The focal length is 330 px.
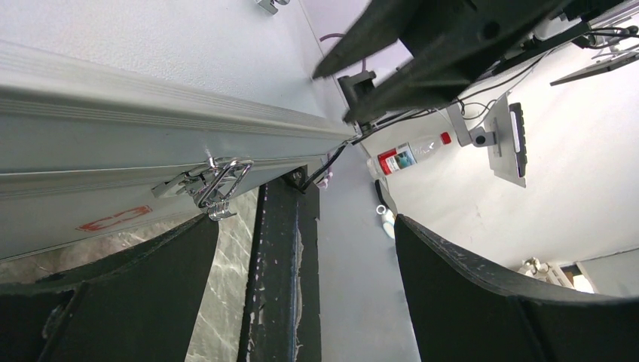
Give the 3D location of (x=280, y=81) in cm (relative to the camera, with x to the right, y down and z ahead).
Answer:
(-1.9, -5.1, 16.4)

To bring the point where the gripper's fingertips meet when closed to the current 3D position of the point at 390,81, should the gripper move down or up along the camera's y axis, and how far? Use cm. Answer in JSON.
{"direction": "up", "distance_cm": 7.1}

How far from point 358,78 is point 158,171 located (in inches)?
14.85

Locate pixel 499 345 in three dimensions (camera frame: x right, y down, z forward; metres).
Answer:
(0.036, 0.032, 0.064)

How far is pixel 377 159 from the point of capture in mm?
889

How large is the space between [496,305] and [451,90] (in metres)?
0.169

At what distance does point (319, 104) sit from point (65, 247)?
0.568 ft

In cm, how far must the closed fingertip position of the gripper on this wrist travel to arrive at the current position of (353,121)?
6.5

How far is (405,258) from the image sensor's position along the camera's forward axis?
13.1 centimetres

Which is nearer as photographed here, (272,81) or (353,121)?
(272,81)

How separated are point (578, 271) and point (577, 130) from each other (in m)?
1.349

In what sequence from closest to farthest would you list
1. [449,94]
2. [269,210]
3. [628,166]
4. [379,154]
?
1. [449,94]
2. [269,210]
3. [379,154]
4. [628,166]

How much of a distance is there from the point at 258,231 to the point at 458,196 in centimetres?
133.1

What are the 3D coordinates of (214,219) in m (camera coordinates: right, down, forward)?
(-0.046, 0.016, 0.142)

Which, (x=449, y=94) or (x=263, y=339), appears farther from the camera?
(x=263, y=339)

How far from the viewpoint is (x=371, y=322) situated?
532 millimetres

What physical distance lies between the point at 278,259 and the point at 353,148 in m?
0.524

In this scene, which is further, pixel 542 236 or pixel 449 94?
pixel 542 236

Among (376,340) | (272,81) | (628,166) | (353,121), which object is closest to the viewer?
(272,81)

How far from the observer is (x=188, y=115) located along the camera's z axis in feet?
0.283

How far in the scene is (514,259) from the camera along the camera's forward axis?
192.6 centimetres

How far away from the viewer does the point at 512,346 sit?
0.060 m

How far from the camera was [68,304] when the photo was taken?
0.197 feet

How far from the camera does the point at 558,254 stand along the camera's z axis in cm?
195.6

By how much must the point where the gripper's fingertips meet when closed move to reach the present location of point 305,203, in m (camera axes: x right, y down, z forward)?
(-0.013, 0.012, 0.328)

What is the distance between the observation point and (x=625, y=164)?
4.693ft

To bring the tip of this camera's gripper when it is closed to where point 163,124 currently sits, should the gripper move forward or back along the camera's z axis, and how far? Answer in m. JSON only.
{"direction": "back", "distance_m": 0.064}
